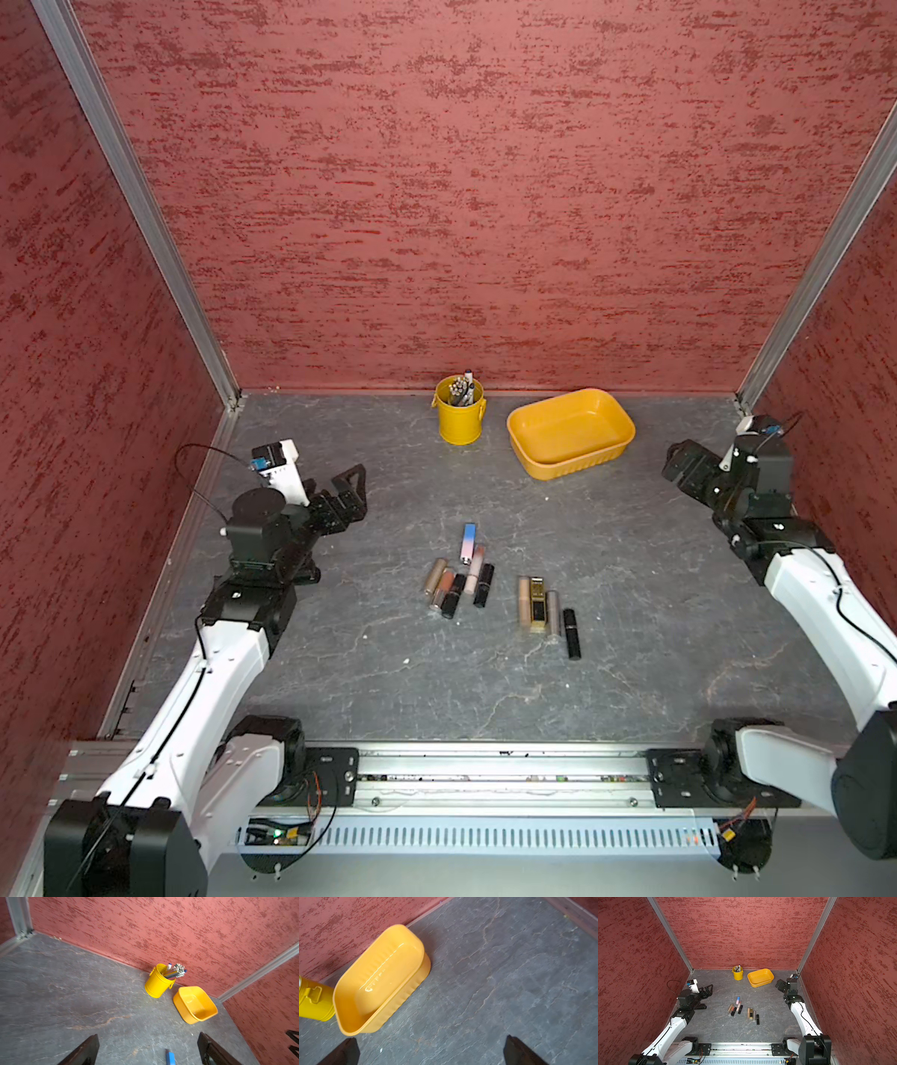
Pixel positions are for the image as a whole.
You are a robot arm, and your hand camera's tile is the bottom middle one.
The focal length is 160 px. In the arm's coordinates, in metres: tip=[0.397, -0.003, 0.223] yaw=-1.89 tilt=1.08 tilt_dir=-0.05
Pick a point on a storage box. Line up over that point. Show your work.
Storage box: at (412, 986)
Spot straight below the gripper: (486, 1056)
Error right in the image ≈ -0.130 m
Error up in the image ≈ 0.125 m
Image right, in the arm's axes = (cos(yaw), sin(yaw)) = (cos(-1.89), sin(-1.89)) = (-0.314, -0.949)
Image up, in the arm's axes = (-sin(yaw), cos(yaw)) = (0.949, -0.314)
Move = error right * image right + error up * image up = -0.130 * (-0.314, -0.949) + 0.125 * (0.949, -0.314) = (0.159, 0.084) m
Target = tip + move = (0.397, -0.003) + (0.159, 0.084) = (0.556, 0.081) m
Distance to move = sqrt(0.159^2 + 0.084^2) = 0.180 m
Lined up to begin with (within 0.02 m)? 0.180 >= 0.02, so no
